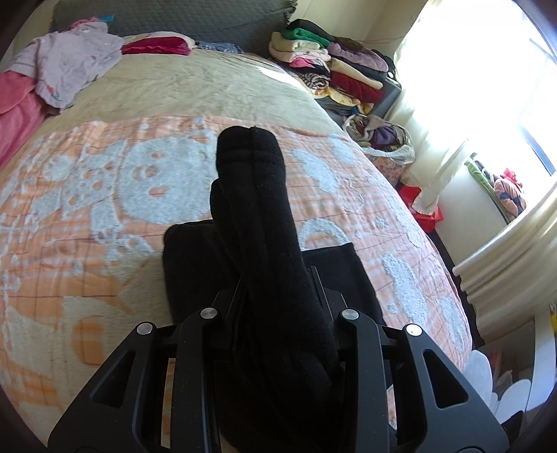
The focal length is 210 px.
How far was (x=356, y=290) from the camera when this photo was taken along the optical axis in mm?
264

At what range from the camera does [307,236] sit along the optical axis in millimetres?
326

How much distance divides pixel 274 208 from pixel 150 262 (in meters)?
0.195

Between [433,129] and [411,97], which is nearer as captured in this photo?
[433,129]

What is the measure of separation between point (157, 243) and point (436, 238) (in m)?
1.713

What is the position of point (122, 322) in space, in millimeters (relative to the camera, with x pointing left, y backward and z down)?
(159, -159, 103)

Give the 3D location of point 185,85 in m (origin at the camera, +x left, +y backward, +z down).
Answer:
(0.304, -0.551, -0.446)

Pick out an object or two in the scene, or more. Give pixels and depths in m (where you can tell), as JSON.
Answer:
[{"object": "bright curtained window", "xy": [487, 87]}, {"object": "sock", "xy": [257, 216], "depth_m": 0.090}]

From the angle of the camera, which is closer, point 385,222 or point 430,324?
point 430,324

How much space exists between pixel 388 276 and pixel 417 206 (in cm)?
123.0

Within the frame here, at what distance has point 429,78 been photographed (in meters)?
1.071

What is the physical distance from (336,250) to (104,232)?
1.031 feet

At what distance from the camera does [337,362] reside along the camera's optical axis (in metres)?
0.064

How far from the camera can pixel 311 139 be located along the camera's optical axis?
554 mm

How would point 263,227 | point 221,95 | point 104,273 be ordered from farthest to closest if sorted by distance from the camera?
point 221,95, point 104,273, point 263,227

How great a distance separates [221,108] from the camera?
507 millimetres

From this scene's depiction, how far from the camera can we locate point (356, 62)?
1221 mm

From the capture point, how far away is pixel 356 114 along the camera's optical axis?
1416 millimetres
